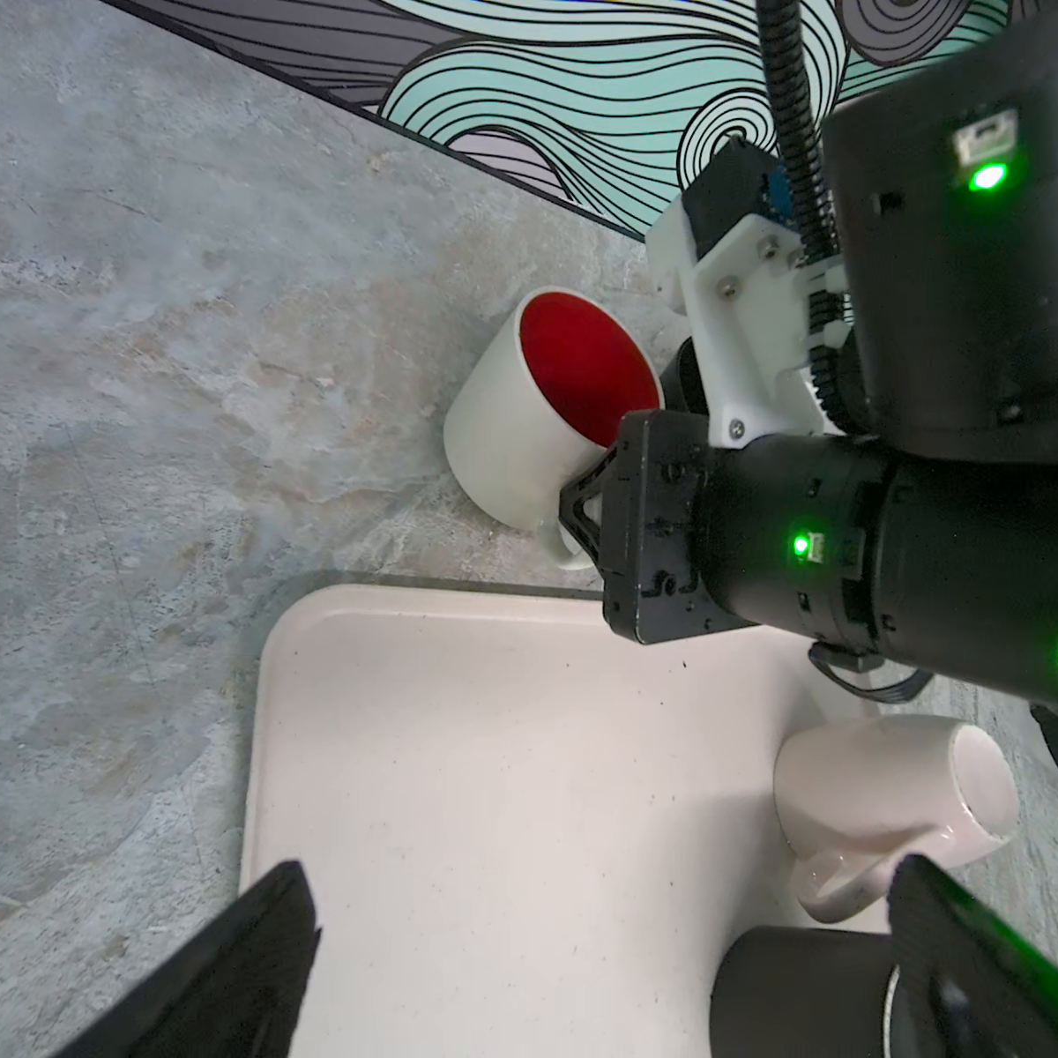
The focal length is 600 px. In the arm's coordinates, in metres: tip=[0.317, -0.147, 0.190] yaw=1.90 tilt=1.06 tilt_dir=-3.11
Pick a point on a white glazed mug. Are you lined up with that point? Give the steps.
White glazed mug: at (890, 787)
Going straight down, the gripper lands at: (372, 903)
Gap right in the picture ≈ 0.228 m
Gap up in the picture ≈ 0.046 m
Picture right, in the arm's axes = (cos(yaw), sin(yaw)) = (cos(1.90), sin(1.90)) = (-0.323, 0.946)
Picture up, in the arm's axes = (-sin(yaw), cos(yaw)) = (-0.946, -0.323)
Move = gap right × picture right + gap up × picture up = 0.228 × (-0.323, 0.946) + 0.046 × (-0.946, -0.323) = (-0.117, 0.201) m
Goal = tip + move = (0.317, -0.147) + (-0.117, 0.201) = (0.200, 0.054) m
Distance to move = √((-0.117)² + 0.201²) = 0.233 m
Lined up (within 0.02 m)? 0.233 ≥ 0.02, so no
